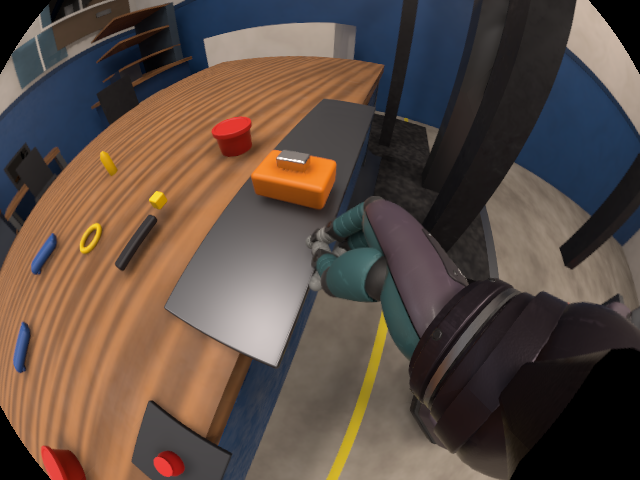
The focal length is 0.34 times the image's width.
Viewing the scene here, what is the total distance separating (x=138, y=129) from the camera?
0.490 meters

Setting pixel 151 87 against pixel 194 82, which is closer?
pixel 194 82

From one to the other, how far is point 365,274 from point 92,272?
1.306 ft

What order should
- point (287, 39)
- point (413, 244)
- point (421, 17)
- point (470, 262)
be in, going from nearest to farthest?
point (413, 244)
point (470, 262)
point (287, 39)
point (421, 17)

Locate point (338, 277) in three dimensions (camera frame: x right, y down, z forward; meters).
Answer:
(0.010, 0.020, 0.113)

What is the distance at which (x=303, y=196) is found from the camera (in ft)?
0.768

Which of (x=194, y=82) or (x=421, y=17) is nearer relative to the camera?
(x=194, y=82)

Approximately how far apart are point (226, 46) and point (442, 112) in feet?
8.250

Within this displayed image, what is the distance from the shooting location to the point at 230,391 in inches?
6.57

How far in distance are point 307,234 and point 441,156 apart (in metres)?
1.259

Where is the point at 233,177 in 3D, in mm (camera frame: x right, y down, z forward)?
(-135, -97, 310)

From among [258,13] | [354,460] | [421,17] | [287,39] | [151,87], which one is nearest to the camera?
[354,460]

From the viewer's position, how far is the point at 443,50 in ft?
4.802

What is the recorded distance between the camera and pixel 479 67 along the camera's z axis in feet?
1.995

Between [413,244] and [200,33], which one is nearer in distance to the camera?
[413,244]

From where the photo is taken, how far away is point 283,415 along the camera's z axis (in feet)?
2.427

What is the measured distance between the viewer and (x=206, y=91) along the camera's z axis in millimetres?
633

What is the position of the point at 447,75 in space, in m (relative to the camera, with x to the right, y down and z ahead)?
(1.474, -1.901, 1.689)

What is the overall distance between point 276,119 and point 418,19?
8.290ft

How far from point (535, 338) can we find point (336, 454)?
1.108 meters

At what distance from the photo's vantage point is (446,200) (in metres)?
0.839

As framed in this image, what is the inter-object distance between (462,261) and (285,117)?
1129mm

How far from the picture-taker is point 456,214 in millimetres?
834
